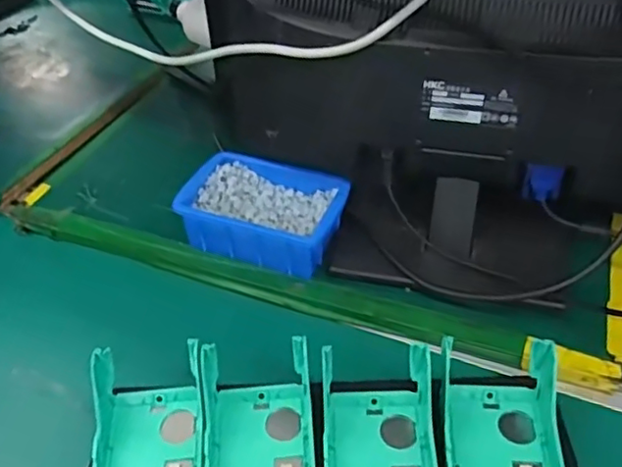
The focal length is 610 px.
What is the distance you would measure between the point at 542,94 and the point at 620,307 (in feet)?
0.632

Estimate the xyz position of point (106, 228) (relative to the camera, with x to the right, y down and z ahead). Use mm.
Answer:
(-201, -5, 596)

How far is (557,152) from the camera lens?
1.654 ft

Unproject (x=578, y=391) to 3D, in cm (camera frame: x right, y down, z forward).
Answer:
(21.0, 12.4, 47.7)

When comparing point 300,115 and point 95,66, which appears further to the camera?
point 95,66

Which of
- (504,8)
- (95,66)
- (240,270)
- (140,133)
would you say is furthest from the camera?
(95,66)

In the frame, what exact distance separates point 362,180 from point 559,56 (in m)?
0.196

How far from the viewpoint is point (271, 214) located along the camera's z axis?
1.897 feet

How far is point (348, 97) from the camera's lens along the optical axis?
1.715ft

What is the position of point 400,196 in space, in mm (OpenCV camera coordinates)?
(82, -34, 554)

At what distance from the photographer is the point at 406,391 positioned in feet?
1.516

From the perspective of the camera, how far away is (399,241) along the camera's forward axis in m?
0.572

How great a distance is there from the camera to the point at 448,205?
1.770ft

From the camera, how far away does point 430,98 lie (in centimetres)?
49.4

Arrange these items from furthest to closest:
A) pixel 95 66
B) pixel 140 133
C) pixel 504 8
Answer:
pixel 95 66 → pixel 140 133 → pixel 504 8

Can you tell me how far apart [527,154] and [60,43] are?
2.506 ft

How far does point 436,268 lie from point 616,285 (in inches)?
6.09

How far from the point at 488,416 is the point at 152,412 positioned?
253 millimetres

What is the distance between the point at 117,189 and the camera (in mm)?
666

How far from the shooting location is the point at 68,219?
0.618 m

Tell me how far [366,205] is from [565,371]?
0.225 m

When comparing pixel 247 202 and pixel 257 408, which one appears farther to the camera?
pixel 247 202
